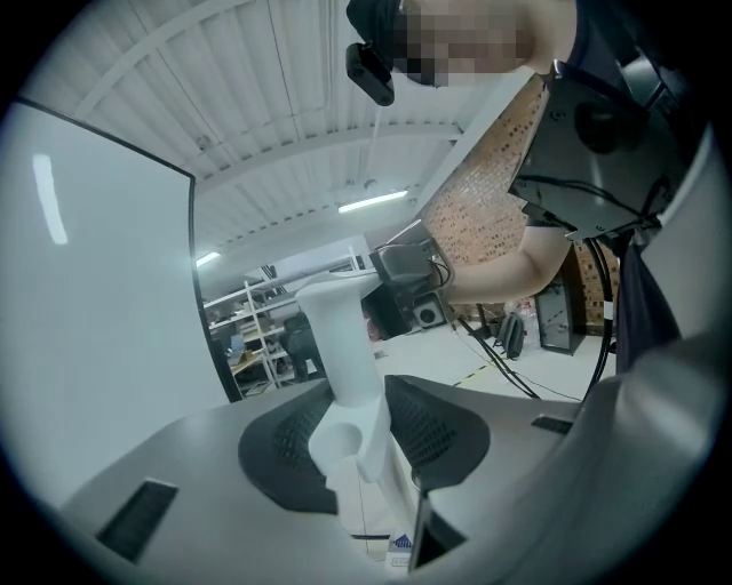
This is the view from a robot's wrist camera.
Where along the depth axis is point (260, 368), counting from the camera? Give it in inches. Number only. 110.8
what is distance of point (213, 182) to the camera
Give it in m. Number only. 1.402
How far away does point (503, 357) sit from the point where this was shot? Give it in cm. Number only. 149.4
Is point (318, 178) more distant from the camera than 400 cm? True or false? false
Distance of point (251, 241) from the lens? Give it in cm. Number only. 299.1
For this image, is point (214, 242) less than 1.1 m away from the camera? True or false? false
